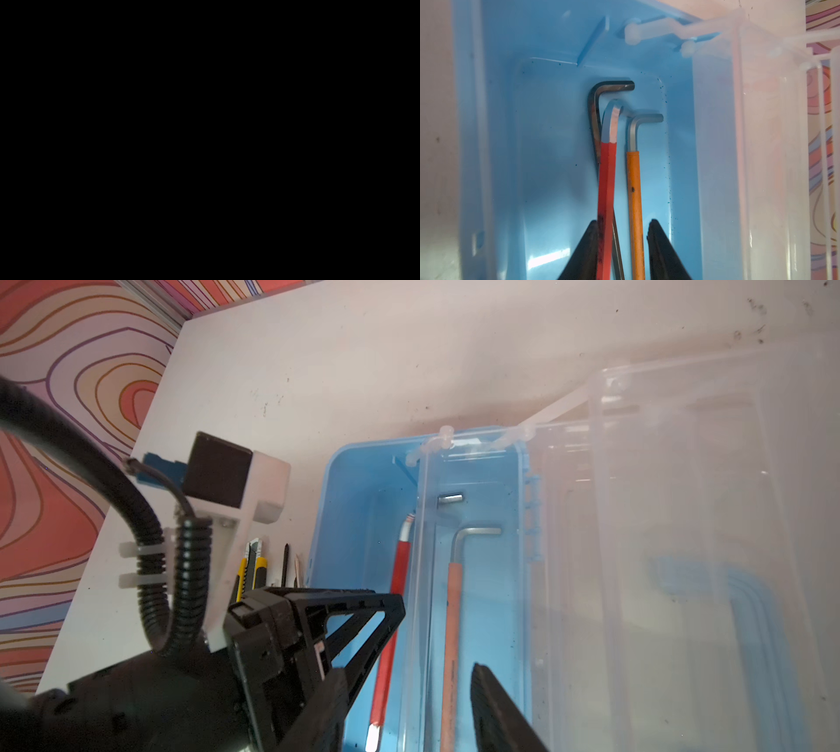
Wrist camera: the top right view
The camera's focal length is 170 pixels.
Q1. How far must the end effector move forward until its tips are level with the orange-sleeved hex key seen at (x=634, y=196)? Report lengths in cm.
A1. 5cm.

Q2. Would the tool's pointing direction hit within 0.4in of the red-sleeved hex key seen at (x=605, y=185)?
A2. No.

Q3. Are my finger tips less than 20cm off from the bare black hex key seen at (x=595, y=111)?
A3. Yes.

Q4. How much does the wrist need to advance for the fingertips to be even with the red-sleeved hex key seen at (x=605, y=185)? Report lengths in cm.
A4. 1cm.

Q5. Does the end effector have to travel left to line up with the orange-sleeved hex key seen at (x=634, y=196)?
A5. No.

